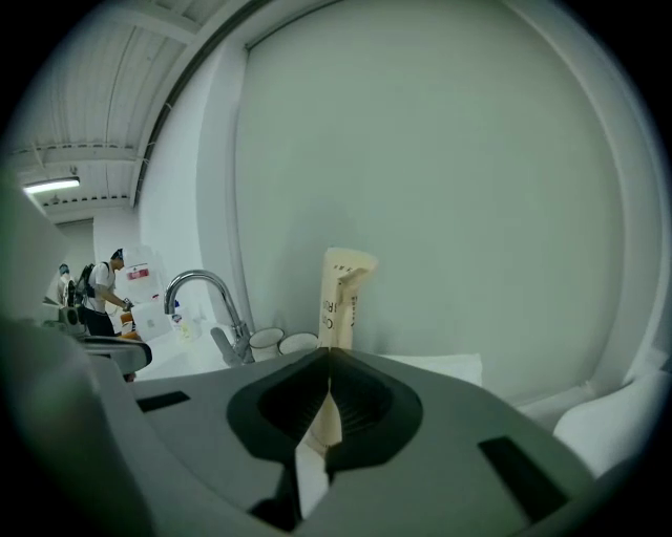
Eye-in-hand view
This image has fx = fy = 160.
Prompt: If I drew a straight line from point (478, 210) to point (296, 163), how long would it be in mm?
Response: That's roughly 512 mm.

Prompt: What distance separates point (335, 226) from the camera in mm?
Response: It's roughly 422 mm from the lens.

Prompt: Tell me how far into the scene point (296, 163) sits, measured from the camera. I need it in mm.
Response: 436 mm or so.

